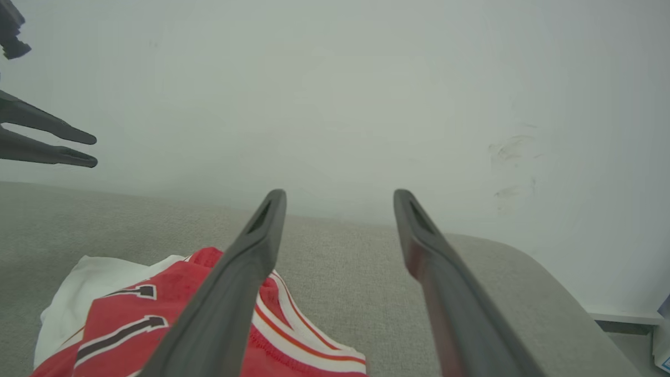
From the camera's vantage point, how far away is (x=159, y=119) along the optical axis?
586 millimetres

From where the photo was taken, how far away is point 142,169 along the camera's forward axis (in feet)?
2.102

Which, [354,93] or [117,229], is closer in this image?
[117,229]

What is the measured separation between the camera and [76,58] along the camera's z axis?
21.71 inches

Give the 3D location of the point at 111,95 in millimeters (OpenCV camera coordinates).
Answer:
(-492, -204, 577)

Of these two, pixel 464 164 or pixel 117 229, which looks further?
pixel 464 164

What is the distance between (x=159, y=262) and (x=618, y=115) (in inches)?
31.55

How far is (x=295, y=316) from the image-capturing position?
0.255 metres

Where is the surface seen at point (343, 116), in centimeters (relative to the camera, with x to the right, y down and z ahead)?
(1.8, -14.4, 54.3)

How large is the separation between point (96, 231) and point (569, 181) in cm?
83.5

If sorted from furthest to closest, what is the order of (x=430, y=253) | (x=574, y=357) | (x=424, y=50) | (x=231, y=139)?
(x=231, y=139) → (x=424, y=50) → (x=574, y=357) → (x=430, y=253)

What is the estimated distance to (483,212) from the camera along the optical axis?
0.593m

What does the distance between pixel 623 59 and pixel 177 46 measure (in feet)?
2.749

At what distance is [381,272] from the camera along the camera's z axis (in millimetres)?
332

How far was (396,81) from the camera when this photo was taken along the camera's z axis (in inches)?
19.96

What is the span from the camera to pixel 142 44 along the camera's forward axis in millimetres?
527

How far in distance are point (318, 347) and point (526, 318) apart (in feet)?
0.780

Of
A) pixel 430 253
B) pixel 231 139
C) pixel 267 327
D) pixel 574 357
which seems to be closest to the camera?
pixel 430 253

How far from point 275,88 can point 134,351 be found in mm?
488

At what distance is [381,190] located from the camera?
596 millimetres

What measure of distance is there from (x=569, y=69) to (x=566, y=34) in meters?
0.061

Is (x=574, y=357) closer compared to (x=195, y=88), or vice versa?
(x=574, y=357)

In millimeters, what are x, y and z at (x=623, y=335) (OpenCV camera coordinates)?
(737, 377, 642)
